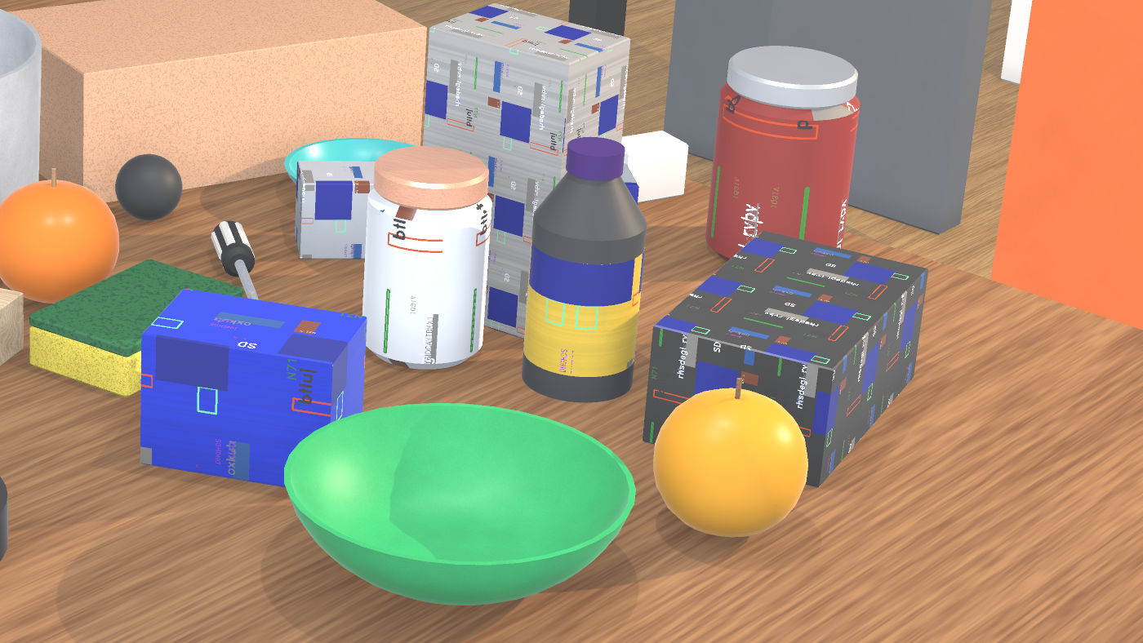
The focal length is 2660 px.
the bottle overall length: 0.5 ft
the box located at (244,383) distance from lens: 4.2 ft
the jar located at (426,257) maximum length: 0.4 ft
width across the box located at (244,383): 0.4 ft
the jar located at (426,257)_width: 0.2 ft
